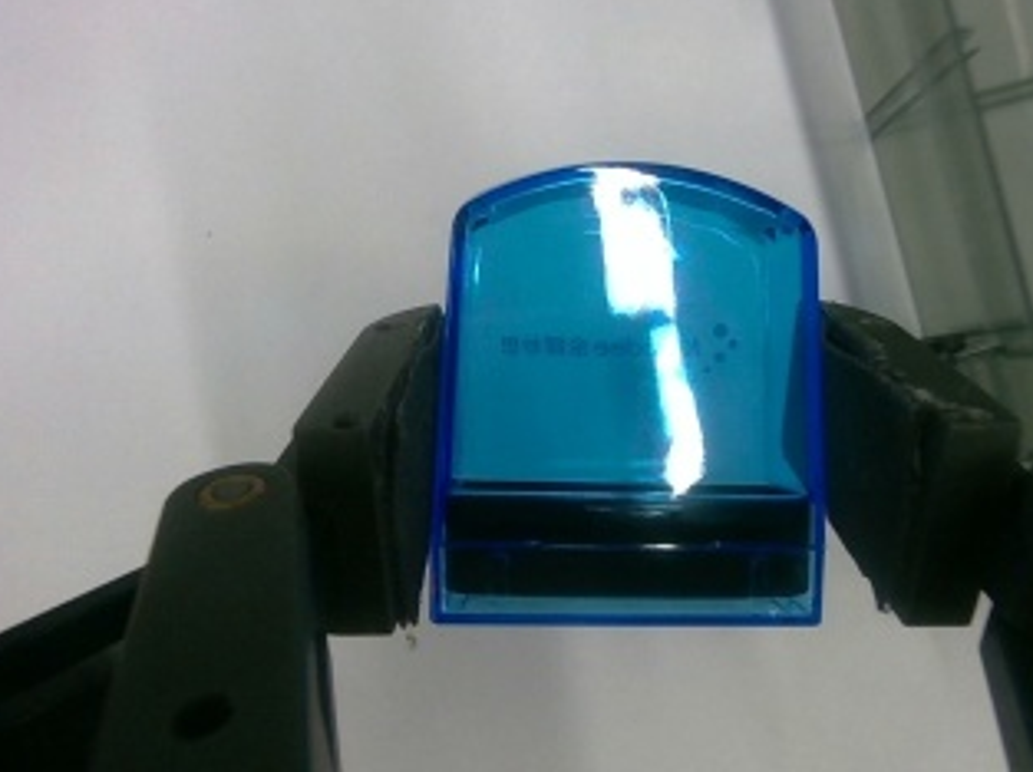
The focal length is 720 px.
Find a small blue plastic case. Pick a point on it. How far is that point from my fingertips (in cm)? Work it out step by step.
Where the fingertips would meet: pixel (626, 417), depth: about 11.2 cm
Small blue plastic case: pixel (632, 473), depth: about 8.5 cm
Ahead = object depth - fingertip depth = 8.5 - 11.2 = -2.7 cm
Right of the fingertips: about -0.1 cm
Down from the fingertips: about 0.5 cm
Total distance = sqrt(ahead^2 + right^2 + down^2) = sqrt((-2.7)^2 + (-0.1)^2 + 0.5^2) = 2.7 cm
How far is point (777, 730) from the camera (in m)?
0.15
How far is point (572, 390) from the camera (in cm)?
8.7
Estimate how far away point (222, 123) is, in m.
0.16
